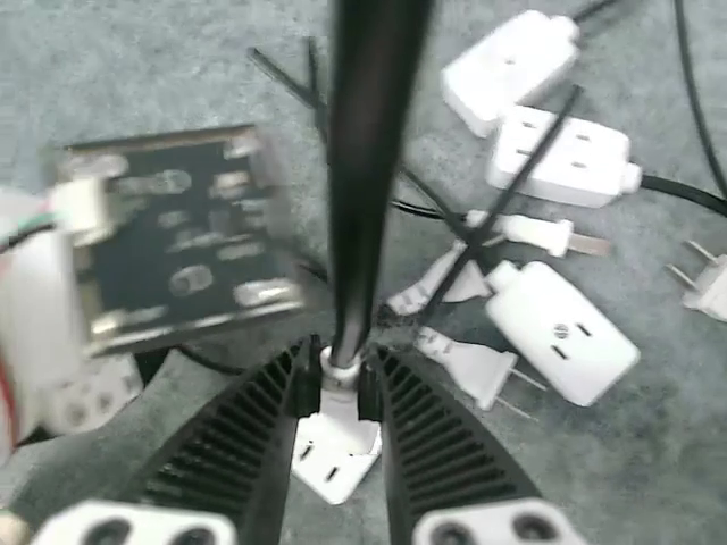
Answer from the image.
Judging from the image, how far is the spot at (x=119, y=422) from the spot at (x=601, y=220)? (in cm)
21.8
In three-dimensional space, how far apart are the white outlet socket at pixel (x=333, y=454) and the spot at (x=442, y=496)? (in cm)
10.9
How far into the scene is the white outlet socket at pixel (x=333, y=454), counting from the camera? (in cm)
18.4
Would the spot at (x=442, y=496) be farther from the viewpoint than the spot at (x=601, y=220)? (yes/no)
no
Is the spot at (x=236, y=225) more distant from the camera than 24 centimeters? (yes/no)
no
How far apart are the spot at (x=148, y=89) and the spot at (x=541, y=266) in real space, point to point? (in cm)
20.0
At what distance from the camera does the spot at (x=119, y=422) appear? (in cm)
21.4
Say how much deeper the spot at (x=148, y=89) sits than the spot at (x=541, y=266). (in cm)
5.2
